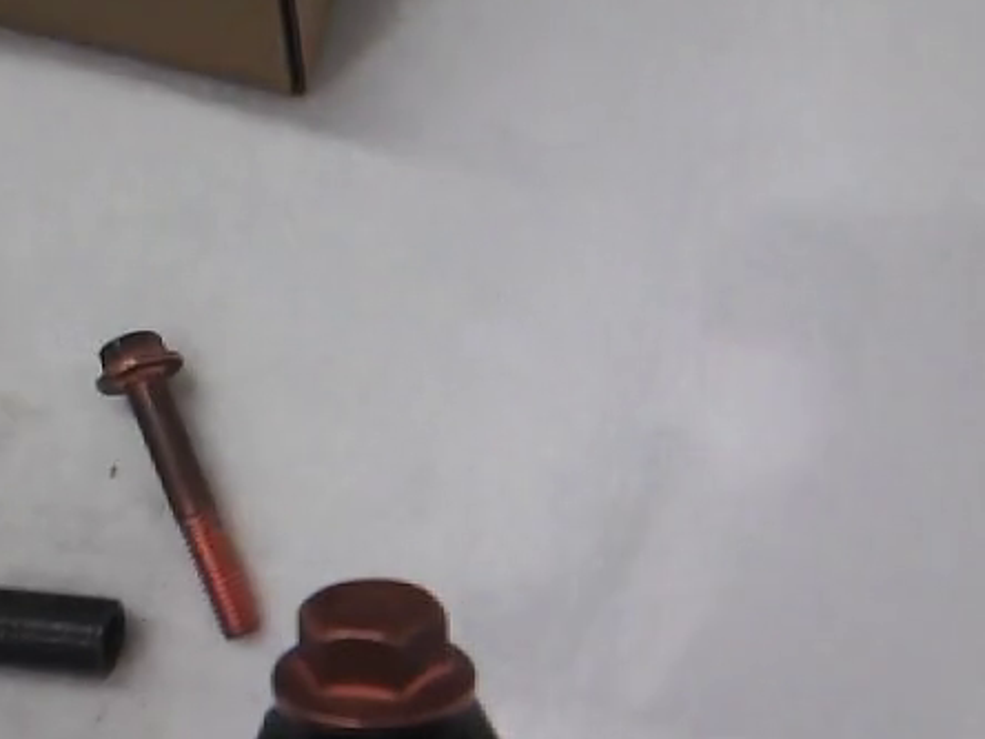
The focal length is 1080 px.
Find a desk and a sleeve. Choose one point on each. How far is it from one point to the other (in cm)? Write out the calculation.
Desk: at (708, 409), depth ≈ 24.6 cm
Sleeve: at (36, 631), depth ≈ 22.5 cm
Offset across the image ≈ 15.3 cm
Depth offset = 24.6 - 22.5 = 2.1 cm
Distance = √(offset across the image² + depth offset²) = √(15.3² + 2.1²) = 15.4 cm
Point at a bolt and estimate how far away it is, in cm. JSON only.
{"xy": [373, 649], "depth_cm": 9.9}
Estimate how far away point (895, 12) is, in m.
0.265
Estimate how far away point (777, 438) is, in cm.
24.4
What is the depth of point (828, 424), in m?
0.244
